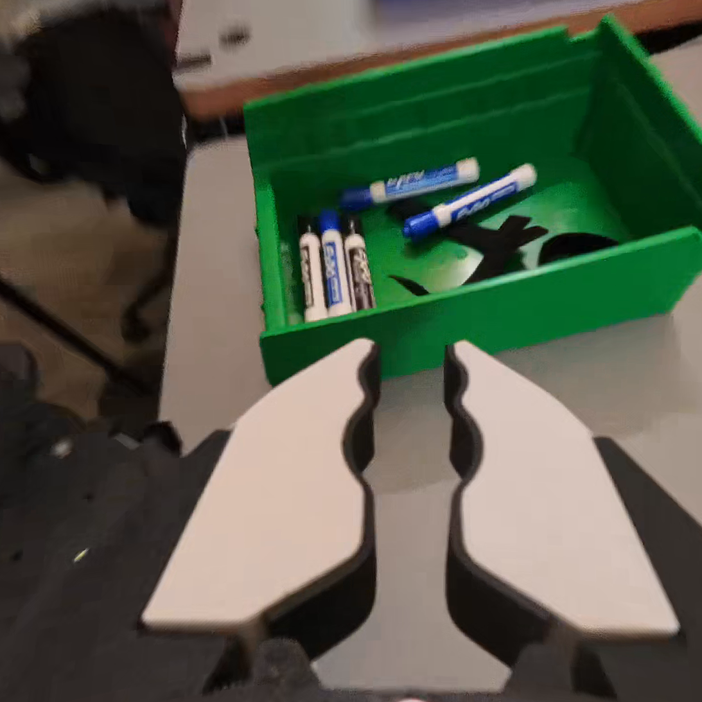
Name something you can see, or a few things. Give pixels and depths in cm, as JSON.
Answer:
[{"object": "green bin", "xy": [499, 327], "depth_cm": 32.2}]

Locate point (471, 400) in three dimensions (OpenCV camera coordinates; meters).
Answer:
(0.025, 0.010, 0.103)

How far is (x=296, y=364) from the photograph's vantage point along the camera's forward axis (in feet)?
1.052

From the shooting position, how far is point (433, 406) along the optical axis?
354 mm

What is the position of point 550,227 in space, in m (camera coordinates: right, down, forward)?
(0.165, -0.100, 0.408)

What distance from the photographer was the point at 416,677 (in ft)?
0.901

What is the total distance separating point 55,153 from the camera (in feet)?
2.898

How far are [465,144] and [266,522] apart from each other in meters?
0.427

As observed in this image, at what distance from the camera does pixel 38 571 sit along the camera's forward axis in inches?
8.05

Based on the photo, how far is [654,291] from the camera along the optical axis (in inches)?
12.30

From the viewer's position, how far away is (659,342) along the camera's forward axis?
1.112 feet

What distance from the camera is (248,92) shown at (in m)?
0.545
